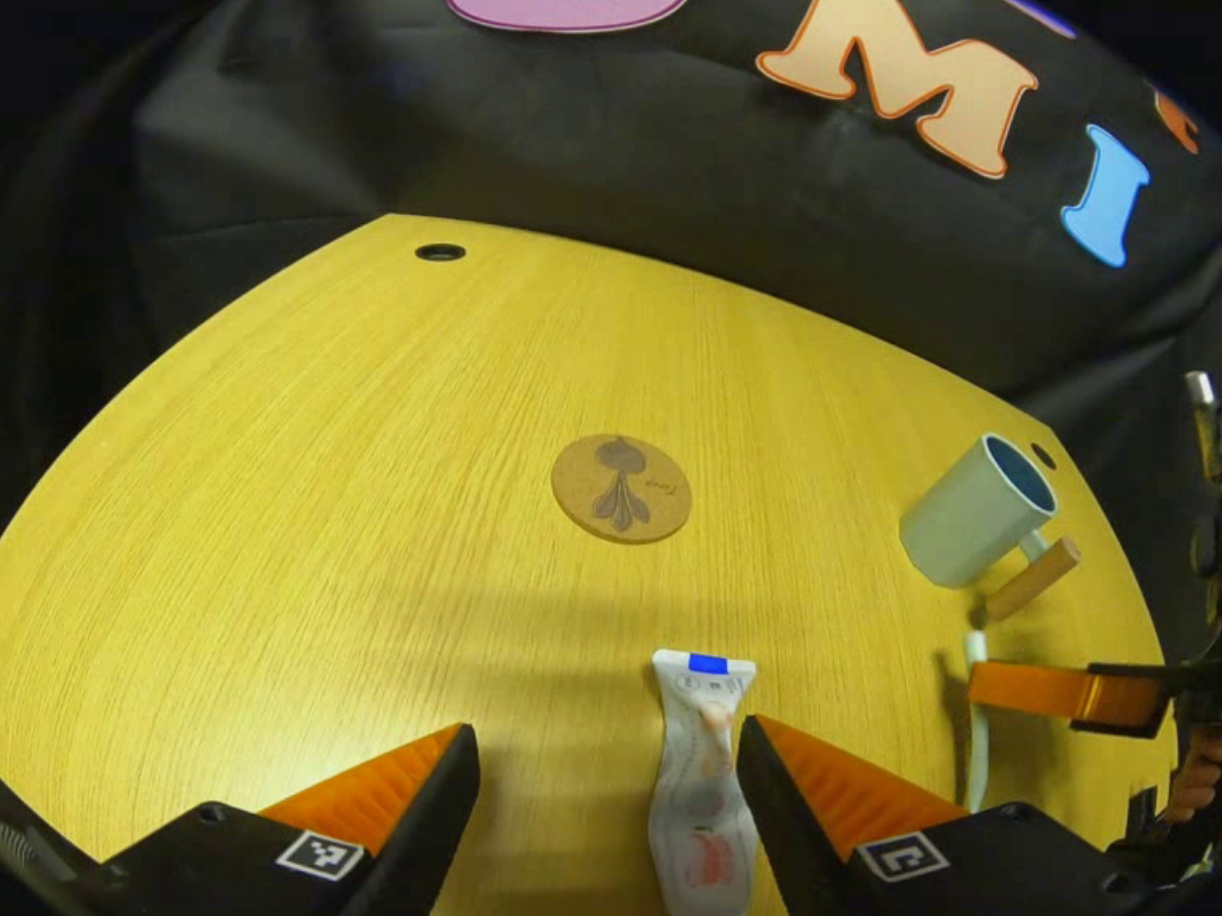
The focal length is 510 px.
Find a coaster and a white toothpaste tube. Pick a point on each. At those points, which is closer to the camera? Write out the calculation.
Coaster: at (619, 481), depth ≈ 29.1 cm
White toothpaste tube: at (703, 833), depth ≈ 16.2 cm
Comparison: 16.2 < 29.1
Closer to the camera: white toothpaste tube
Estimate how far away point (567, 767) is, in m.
0.186
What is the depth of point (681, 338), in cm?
42.5
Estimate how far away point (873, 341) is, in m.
0.570
